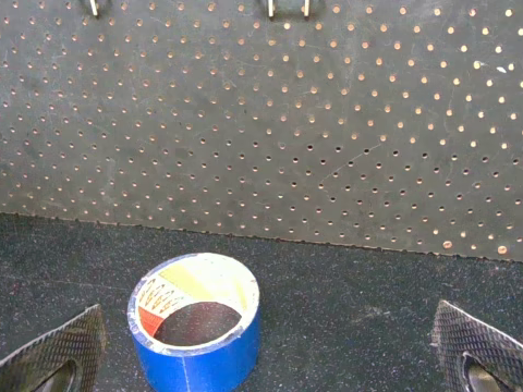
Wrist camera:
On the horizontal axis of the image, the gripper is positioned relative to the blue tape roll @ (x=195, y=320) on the right.
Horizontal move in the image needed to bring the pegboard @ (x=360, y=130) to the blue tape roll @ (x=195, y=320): left.
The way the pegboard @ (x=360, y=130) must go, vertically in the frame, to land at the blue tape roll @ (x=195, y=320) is down.
